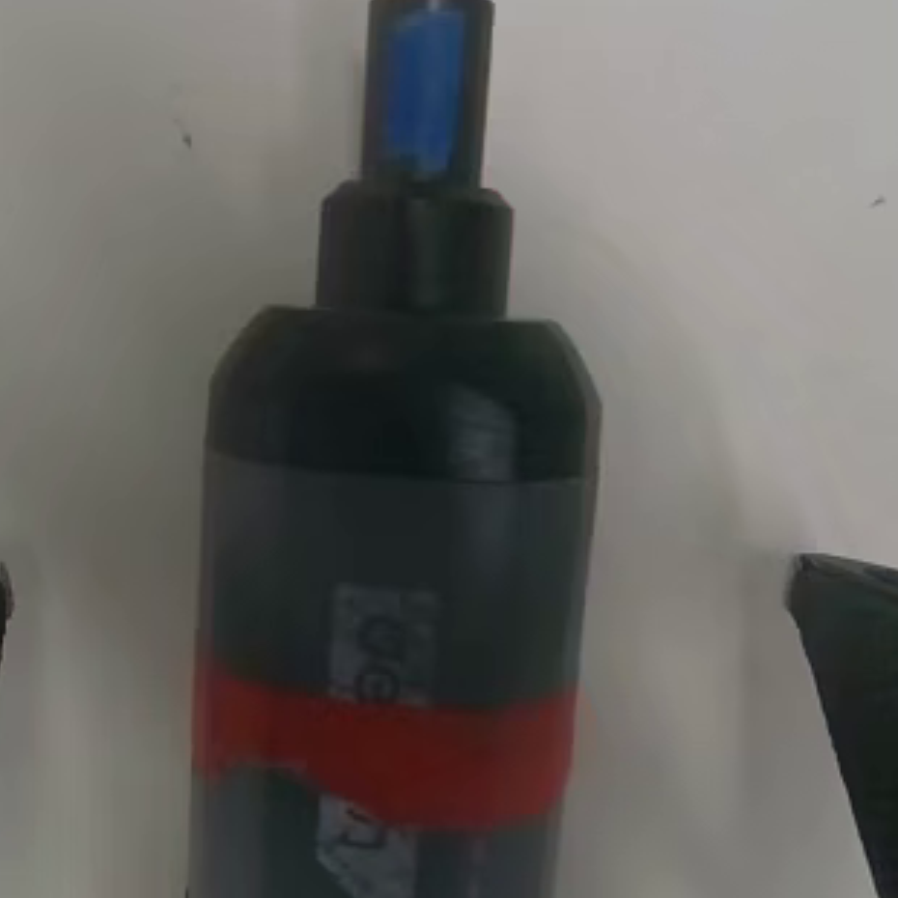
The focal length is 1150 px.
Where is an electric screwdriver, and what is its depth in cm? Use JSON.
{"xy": [389, 748], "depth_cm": 8.4}
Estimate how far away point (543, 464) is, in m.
0.084
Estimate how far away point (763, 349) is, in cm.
10.8
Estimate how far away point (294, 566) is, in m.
0.085
